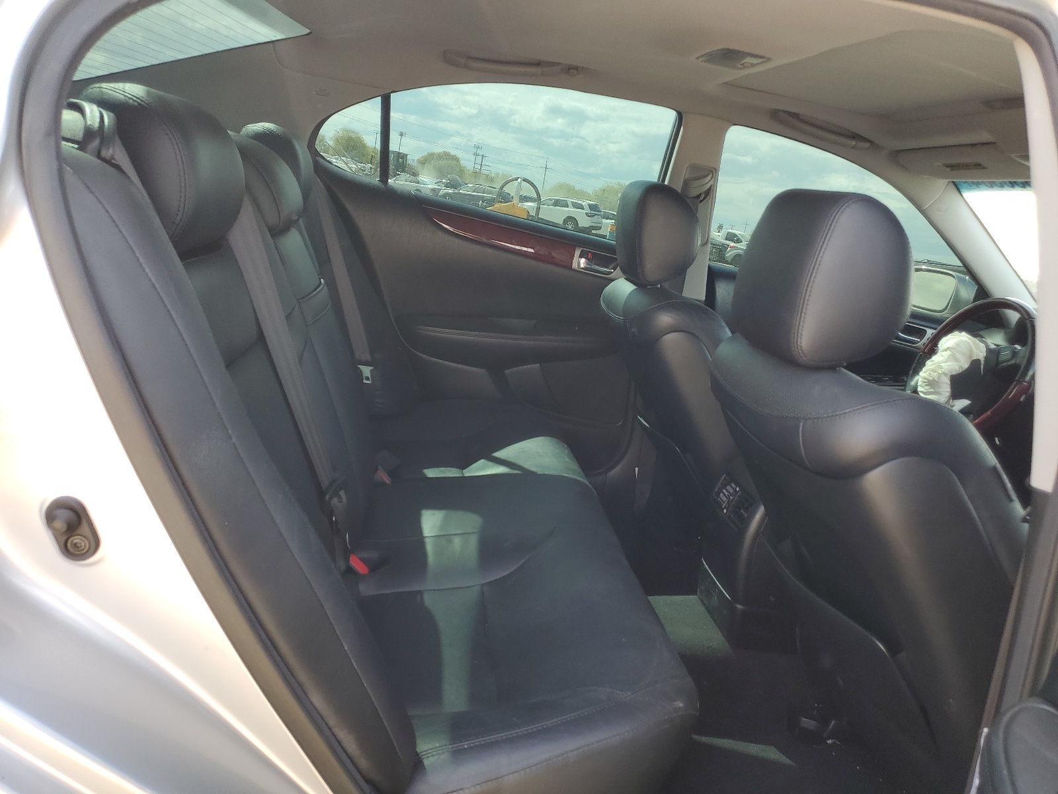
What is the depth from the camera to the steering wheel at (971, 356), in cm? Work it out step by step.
Edge pixels: (1015, 299), (955, 410)
Real size across the view ≈ 30.5 cm
Size in the image = √((1015 - 955)² + (410 - 299)²) = 126 px
Focal length ≈ 790 px
Distance from the camera = focal length × real size / size in the image = 790 × 30.5 / 126 = 191.2 cm
